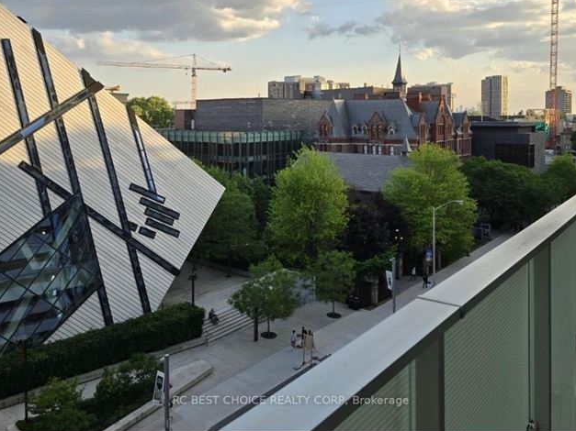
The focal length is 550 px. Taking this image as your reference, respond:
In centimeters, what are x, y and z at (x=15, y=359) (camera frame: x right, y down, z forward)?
(-1107, 587, 2223)

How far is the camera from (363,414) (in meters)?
3.47

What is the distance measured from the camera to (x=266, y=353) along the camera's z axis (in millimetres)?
26297

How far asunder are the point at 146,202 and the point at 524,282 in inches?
1047

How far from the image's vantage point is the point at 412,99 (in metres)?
78.6

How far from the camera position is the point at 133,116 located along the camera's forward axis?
3154cm

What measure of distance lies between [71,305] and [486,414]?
24313 mm

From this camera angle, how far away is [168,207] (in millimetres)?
31200

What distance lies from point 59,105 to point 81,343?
12413 millimetres

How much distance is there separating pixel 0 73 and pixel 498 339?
28.0 meters

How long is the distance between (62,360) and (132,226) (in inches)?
340

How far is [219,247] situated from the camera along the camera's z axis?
38150 millimetres

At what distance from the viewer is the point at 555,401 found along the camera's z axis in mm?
6857

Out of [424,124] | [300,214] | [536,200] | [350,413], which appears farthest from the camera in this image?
[424,124]

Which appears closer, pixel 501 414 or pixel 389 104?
pixel 501 414

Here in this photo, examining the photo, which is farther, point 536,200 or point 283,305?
point 536,200

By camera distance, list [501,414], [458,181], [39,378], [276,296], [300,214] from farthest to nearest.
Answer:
1. [458,181]
2. [300,214]
3. [276,296]
4. [39,378]
5. [501,414]

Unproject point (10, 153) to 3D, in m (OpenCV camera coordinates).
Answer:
(-13.21, -2.95, 26.07)

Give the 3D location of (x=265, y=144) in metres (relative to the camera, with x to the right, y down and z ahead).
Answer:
(-2.80, -8.70, 66.75)

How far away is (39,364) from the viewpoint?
22.4 m

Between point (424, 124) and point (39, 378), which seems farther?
point (424, 124)

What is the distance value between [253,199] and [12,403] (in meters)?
28.2

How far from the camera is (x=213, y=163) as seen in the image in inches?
2597
